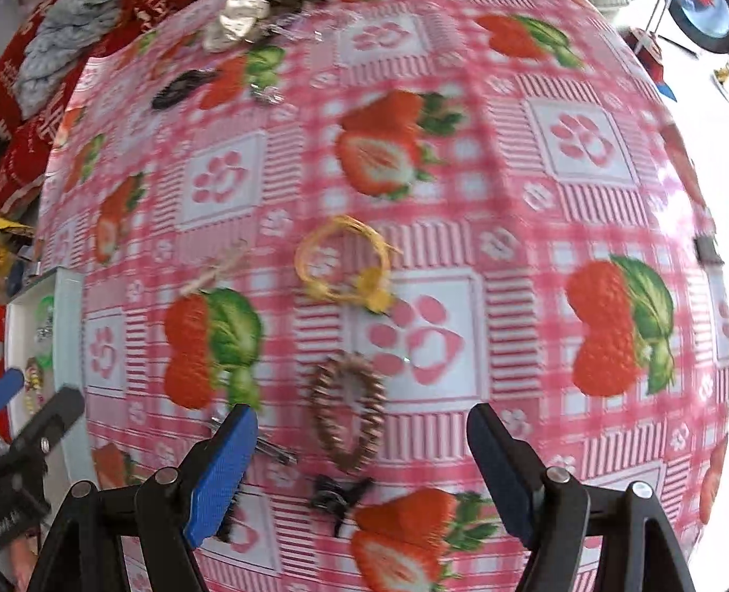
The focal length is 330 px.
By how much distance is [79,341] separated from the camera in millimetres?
220

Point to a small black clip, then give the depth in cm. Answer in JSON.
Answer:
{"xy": [338, 495], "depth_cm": 14.8}

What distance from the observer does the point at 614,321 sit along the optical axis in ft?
0.468

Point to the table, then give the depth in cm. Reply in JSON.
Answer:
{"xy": [556, 216], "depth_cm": 15.9}

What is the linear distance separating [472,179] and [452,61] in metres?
0.110

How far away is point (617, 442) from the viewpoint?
0.129 m

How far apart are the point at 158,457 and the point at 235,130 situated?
0.255 m

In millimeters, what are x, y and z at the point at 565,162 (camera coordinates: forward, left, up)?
(164, -124, 86)

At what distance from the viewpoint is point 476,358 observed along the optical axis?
156 mm

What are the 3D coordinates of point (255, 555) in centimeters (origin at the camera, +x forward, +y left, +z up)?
(15.9, 7.4, -17.3)

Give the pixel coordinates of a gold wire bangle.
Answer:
(343, 264)

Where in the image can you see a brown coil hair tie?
(347, 413)

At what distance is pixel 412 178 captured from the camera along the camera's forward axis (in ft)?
0.591

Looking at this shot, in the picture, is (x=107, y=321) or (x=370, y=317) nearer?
(x=370, y=317)

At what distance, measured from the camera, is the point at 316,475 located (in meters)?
0.162

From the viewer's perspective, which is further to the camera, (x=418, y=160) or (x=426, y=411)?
(x=418, y=160)

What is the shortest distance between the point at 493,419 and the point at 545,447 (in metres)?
0.081

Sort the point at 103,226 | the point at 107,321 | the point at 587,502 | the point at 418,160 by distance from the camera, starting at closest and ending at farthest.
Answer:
the point at 587,502, the point at 418,160, the point at 107,321, the point at 103,226

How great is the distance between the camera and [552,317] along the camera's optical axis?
151 millimetres

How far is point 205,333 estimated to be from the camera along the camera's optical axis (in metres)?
0.191

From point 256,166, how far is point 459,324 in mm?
168
